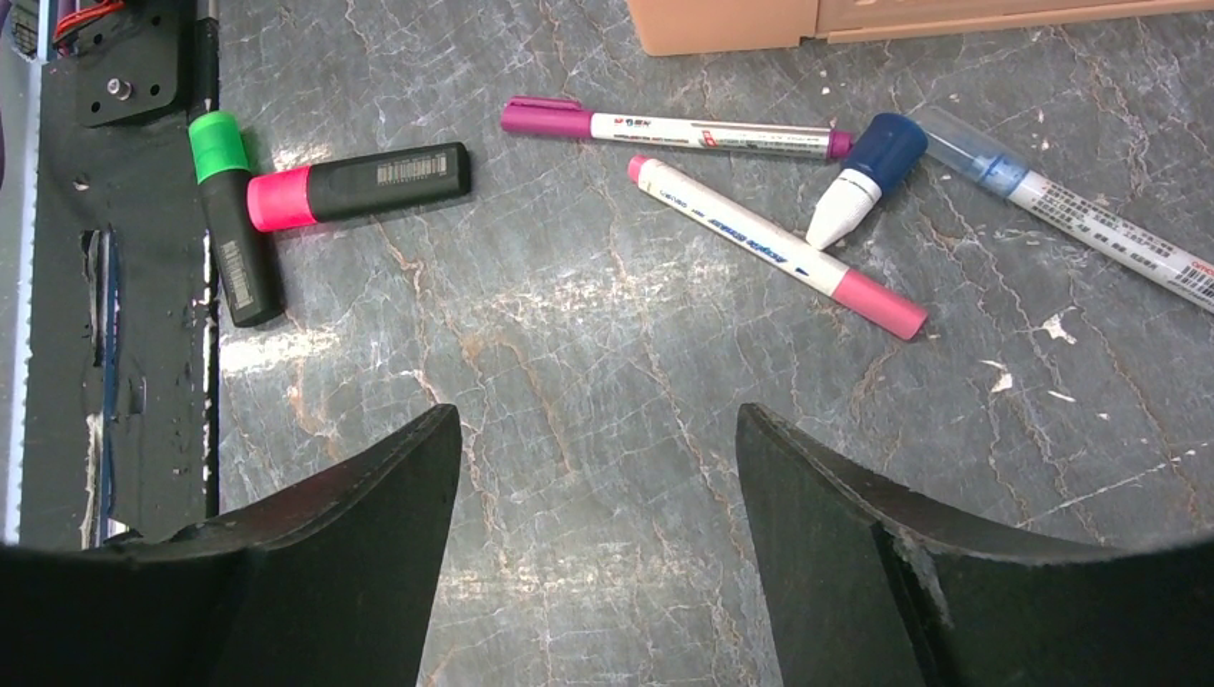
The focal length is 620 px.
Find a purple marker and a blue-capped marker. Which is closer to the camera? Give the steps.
Purple marker: at (673, 133), depth ≈ 24.2 cm
Blue-capped marker: at (873, 165), depth ≈ 21.2 cm
Compare the depths: 21.2 < 24.2
Closer to the camera: blue-capped marker
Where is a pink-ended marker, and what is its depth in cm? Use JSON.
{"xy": [773, 246], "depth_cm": 22.6}
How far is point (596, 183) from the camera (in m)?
0.257
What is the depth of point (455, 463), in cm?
14.3
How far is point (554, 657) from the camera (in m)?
0.237
